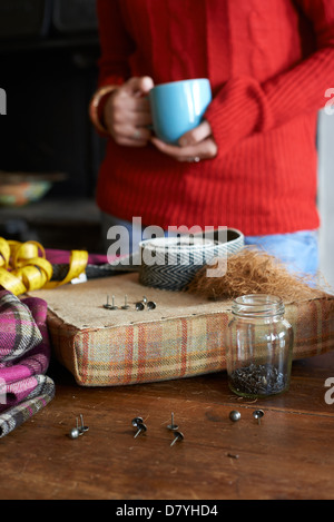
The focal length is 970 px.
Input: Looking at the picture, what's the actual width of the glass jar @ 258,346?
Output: 7.3 cm
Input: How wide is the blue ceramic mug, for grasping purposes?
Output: 8.3 cm
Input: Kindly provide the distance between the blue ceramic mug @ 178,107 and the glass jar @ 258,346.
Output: 46.1 cm
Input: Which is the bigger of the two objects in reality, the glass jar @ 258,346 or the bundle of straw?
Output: the bundle of straw
